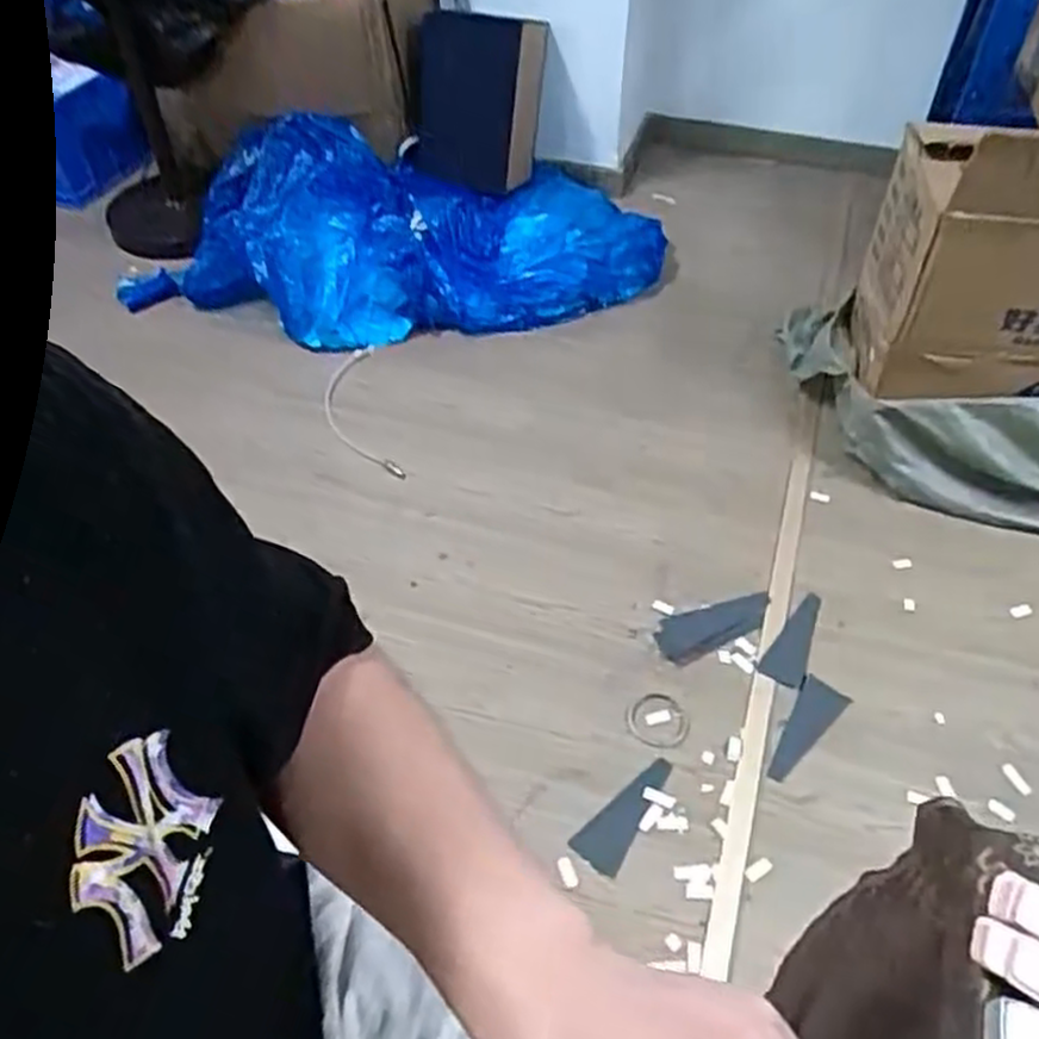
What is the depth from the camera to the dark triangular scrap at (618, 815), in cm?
122.5
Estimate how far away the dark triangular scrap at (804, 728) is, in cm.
130.4
